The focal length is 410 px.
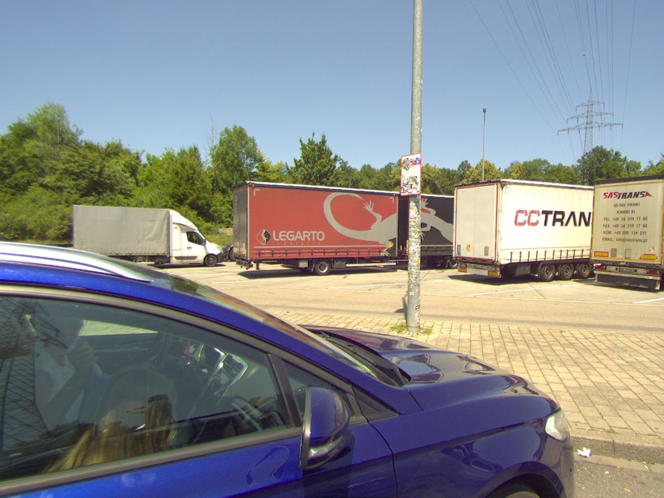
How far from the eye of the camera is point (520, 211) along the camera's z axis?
1593cm

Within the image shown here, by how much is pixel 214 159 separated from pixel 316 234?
3170cm

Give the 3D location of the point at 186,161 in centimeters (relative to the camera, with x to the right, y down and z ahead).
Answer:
(-1334, -777, 3876)

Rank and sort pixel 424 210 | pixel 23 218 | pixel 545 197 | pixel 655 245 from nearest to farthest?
pixel 655 245
pixel 545 197
pixel 424 210
pixel 23 218

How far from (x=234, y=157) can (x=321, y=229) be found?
24836 mm

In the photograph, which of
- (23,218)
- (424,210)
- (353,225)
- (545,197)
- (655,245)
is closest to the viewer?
(655,245)

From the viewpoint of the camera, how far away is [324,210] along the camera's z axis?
62.8 ft

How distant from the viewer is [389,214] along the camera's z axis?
20.8 m

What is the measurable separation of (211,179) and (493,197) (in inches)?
1439

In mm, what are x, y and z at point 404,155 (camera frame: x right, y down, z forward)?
(1179, -1468, 6600)

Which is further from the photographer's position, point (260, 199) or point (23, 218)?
point (23, 218)

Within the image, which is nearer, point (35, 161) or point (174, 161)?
point (174, 161)

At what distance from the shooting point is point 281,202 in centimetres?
1821

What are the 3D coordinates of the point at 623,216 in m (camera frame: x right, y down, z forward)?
(10.89, -1.15, 14.54)

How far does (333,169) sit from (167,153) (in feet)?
59.0

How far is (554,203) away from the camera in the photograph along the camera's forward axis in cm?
1690

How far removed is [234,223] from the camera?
19.3m

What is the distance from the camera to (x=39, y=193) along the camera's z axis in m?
37.6

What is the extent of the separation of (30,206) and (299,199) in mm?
29367

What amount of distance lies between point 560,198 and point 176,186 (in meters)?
31.4

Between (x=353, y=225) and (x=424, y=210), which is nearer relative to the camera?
(x=353, y=225)

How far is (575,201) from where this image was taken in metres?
17.5

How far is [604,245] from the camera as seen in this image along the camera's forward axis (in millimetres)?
15165
